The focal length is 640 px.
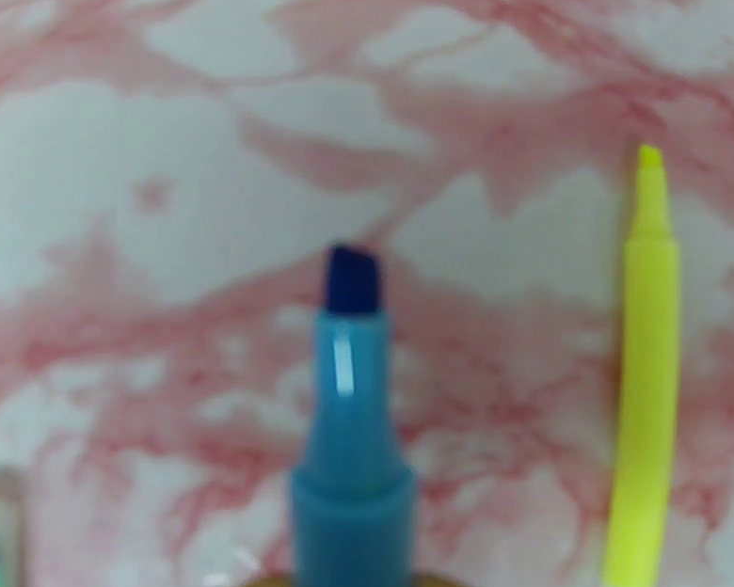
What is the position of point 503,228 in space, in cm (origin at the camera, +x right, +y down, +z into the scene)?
(3.4, -1.6, 15.3)

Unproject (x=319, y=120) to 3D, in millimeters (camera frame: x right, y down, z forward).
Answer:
(-11, -42, 148)

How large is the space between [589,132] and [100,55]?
13.0 centimetres

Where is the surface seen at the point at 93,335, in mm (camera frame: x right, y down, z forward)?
(-64, 10, 139)

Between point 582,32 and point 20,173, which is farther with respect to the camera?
point 582,32

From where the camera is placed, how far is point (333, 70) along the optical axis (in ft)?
0.491

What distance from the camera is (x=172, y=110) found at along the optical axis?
14.4 cm

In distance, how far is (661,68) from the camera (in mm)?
163

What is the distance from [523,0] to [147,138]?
10.8 centimetres

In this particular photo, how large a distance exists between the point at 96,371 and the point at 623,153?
5.78 inches

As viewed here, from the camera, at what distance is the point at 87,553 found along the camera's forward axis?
0.135 metres

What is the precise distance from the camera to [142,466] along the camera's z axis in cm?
13.9

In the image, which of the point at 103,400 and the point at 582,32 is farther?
the point at 582,32

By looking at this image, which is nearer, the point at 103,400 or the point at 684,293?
the point at 103,400

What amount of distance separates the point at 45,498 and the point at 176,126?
3.84 inches

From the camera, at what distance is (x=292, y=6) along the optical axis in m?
0.149

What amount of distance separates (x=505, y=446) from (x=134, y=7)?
147mm

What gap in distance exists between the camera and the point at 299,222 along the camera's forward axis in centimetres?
14.7

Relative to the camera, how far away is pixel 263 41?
0.485ft

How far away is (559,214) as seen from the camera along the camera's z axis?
6.12 inches

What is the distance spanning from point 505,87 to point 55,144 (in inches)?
4.55
